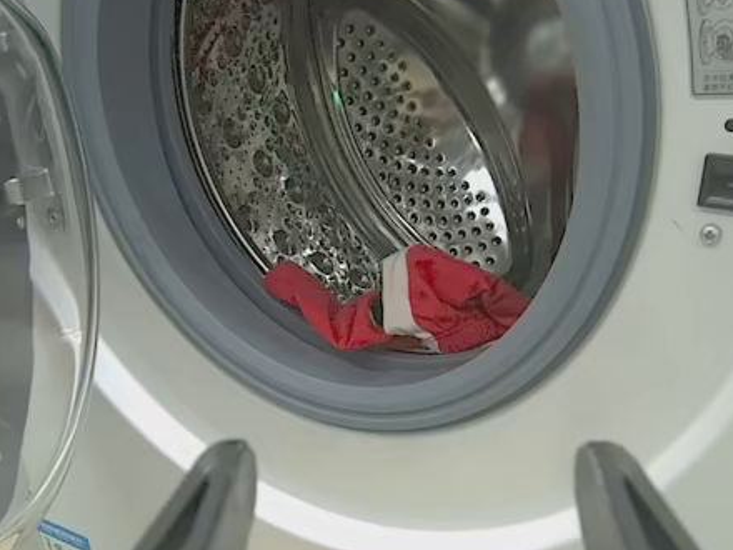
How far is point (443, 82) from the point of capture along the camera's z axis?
0.71 meters

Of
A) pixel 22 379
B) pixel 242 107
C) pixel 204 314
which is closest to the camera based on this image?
pixel 22 379

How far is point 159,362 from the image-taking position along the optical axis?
1.617 ft

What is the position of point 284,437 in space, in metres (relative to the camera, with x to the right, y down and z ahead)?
(-0.047, 0.093, 0.462)

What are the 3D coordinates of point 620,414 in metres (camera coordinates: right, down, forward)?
(0.110, 0.060, 0.351)

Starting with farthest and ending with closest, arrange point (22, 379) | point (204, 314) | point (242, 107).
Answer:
point (242, 107), point (204, 314), point (22, 379)

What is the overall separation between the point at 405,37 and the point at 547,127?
0.454ft

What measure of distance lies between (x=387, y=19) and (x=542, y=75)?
136 mm

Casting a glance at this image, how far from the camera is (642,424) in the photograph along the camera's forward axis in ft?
1.14

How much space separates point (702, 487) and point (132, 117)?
34.5 cm

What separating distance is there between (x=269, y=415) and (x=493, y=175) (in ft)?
1.15

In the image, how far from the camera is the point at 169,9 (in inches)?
18.71

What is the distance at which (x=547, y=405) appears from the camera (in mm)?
369

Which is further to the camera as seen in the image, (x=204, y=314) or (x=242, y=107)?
(x=242, y=107)

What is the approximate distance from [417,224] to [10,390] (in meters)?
0.49

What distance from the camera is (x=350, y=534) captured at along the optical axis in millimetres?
449

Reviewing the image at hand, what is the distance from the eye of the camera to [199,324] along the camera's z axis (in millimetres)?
466

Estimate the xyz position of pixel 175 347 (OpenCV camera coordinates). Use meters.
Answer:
(-0.112, 0.043, 0.483)

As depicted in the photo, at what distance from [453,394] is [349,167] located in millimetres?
396

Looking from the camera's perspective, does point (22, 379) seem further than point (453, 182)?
No

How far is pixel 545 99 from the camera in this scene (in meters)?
0.69

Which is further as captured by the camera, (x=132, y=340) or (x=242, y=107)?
(x=242, y=107)

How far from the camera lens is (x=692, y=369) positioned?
1.074ft
